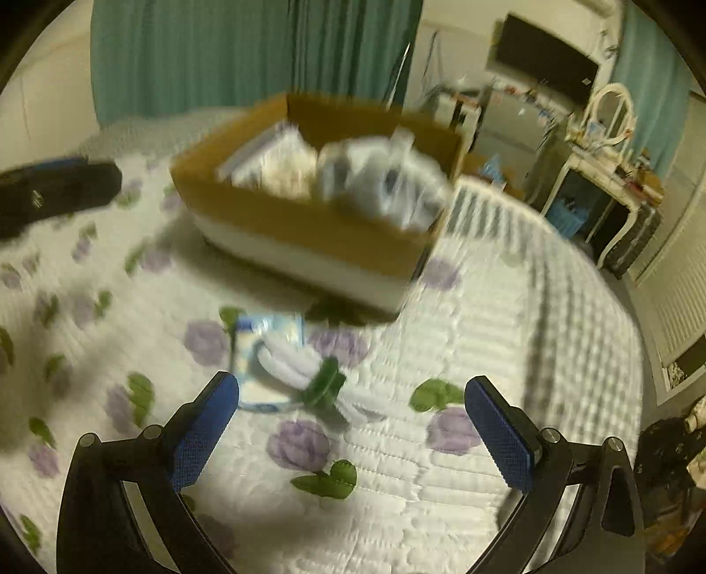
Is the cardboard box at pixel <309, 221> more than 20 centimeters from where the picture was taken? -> No.
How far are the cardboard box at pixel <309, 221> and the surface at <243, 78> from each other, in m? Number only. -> 1.795
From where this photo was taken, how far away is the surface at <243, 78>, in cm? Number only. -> 119.3
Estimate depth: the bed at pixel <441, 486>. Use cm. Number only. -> 14.4
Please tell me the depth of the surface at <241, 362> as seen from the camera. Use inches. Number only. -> 7.0
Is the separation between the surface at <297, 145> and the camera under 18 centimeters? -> No.
